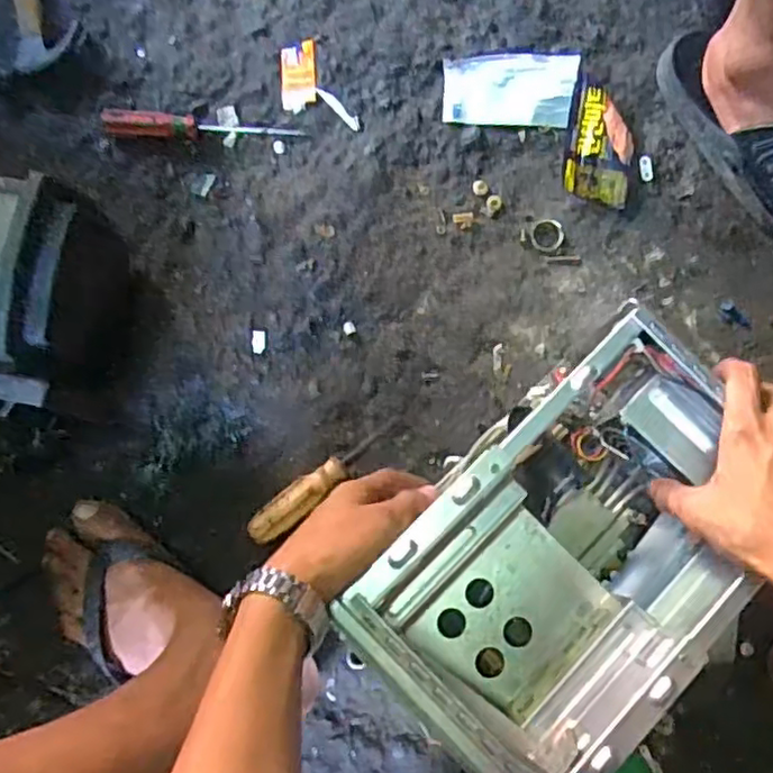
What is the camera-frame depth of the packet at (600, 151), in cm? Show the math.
Edges: (604, 87), (581, 198)
True span across the view ≈ 10.9 cm
Span in pixels = √((604 - 581)² + (198 - 87)²) = 113 px
Focal length ≈ 720 px
Distance = focal length × true span / span in pixels = 720 × 10.9 / 113 = 69.5 cm
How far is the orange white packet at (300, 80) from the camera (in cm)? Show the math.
Edges: (296, 44), (299, 112)
True span across the view ≈ 6.7 cm
Span in pixels = √((299 - 296)² + (112 - 44)²) = 68 px
Distance = focal length × true span / span in pixels = 720 × 6.7 / 68 = 70.9 cm
